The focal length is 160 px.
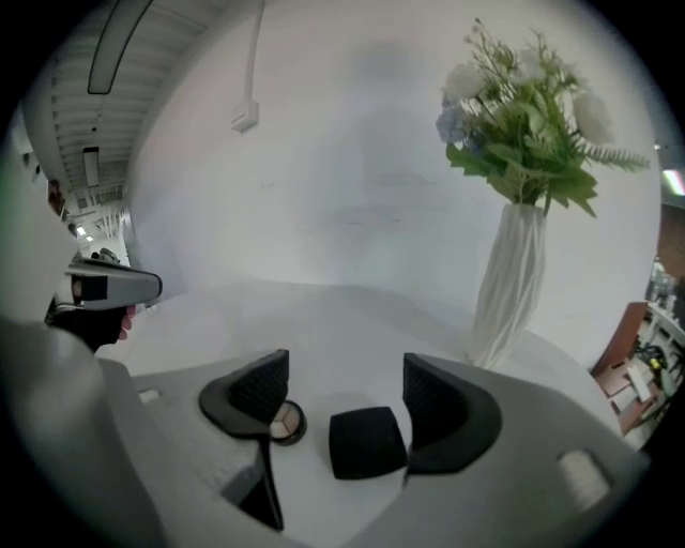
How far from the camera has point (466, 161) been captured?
13.5 centimetres

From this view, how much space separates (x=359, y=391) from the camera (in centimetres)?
17.5

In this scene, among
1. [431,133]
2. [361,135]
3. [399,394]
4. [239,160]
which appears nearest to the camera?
[399,394]

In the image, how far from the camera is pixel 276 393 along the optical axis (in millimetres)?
69

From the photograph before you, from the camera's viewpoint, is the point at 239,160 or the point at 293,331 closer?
the point at 293,331

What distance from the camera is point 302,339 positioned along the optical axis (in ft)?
0.886

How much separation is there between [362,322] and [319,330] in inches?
3.29

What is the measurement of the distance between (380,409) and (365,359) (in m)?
0.079

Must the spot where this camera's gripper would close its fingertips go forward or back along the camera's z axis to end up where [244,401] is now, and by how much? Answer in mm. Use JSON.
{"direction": "back", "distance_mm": 61}

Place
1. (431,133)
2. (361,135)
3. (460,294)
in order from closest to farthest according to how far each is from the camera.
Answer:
(431,133) < (361,135) < (460,294)

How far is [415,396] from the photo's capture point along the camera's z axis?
2.70 inches

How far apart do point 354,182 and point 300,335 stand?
0.360 meters

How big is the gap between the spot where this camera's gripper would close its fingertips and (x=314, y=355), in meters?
0.154

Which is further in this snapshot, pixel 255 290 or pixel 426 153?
pixel 255 290

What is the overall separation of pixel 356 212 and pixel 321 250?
0.145 metres

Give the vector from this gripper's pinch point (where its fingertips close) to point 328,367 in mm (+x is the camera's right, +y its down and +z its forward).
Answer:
(-16, 83, 107)

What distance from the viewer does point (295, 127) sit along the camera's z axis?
341mm

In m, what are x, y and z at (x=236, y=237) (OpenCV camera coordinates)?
(-0.410, -0.140, 0.536)

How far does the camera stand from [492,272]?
14.3 centimetres

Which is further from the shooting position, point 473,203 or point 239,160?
point 239,160

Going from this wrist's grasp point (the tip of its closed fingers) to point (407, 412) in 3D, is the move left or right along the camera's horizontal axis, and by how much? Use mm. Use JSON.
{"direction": "right", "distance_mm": 78}

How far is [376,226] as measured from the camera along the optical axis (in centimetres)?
38.0

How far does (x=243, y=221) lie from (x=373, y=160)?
464 mm

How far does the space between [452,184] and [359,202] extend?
0.221 metres

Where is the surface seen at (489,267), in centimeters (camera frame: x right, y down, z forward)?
(17.1, -0.8, 15.2)

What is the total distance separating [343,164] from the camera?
13.77 inches

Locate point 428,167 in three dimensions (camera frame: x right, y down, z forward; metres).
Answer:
(0.188, -0.237, 0.296)
